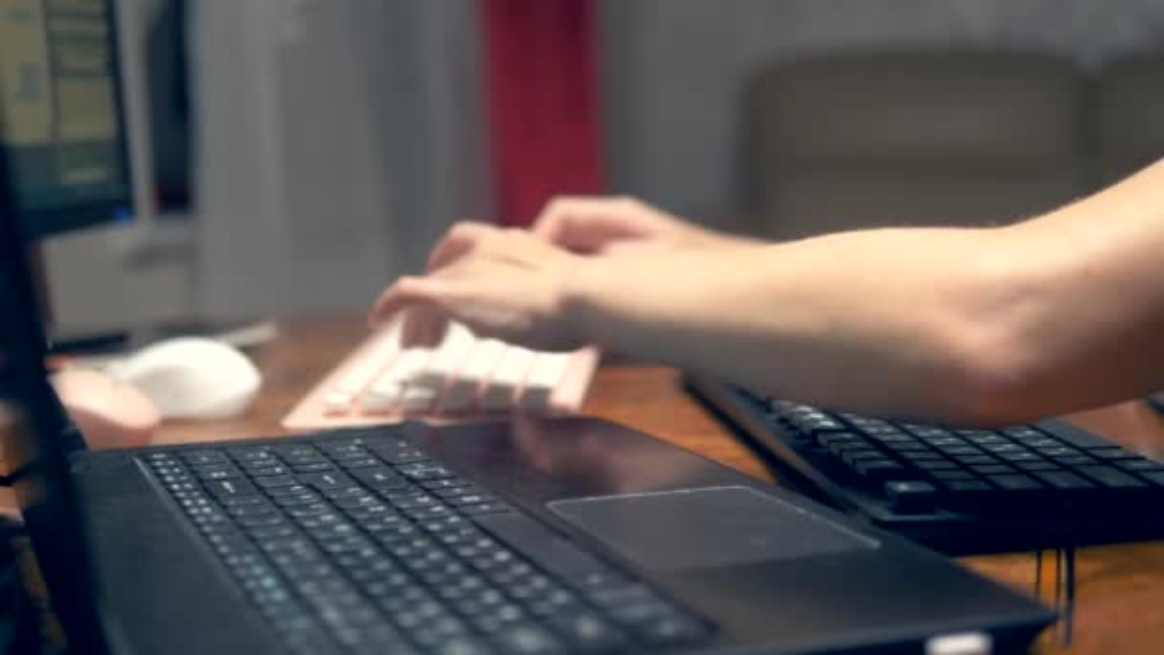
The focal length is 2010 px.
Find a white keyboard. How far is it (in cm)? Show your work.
Location: (445, 380)
Edge pixels: (284, 418), (594, 368)
Size in the image = sqrt((594 - 284)**2 + (418 - 368)**2) = 314 px
Physical size ~ 20.2 cm
Depth = focal length * physical size / size in the image = 2010 * 20.2 / 314 = 129.3 cm
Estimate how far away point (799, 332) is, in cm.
100.7
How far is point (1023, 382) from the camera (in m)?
0.96
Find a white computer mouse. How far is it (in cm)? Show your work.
Location: (192, 378)
Edge pixels: (106, 368), (259, 385)
Size in the image = sqrt((259 - 106)**2 + (385 - 368)**2) = 154 px
Physical size ~ 9.7 cm
Depth = focal length * physical size / size in the image = 2010 * 9.7 / 154 = 126.6 cm
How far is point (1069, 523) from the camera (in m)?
0.95
